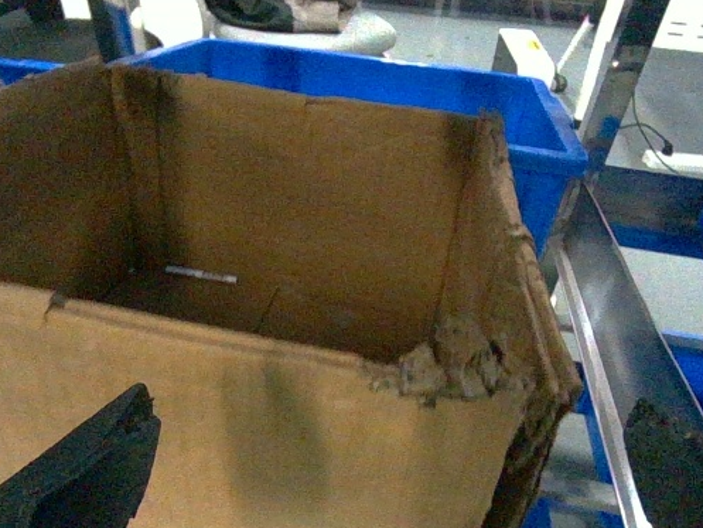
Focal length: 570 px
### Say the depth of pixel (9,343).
17.5 cm

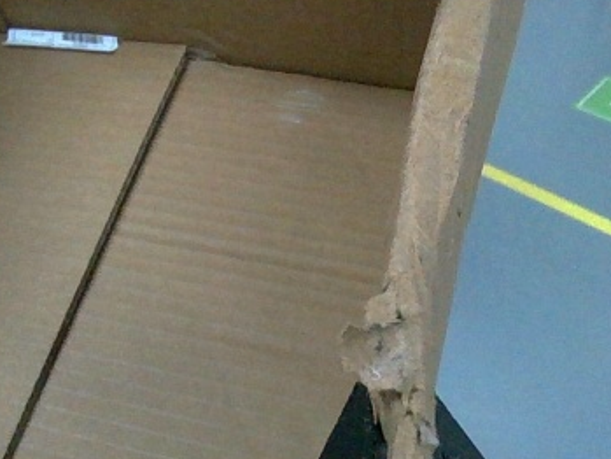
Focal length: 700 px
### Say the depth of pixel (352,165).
32.0 cm

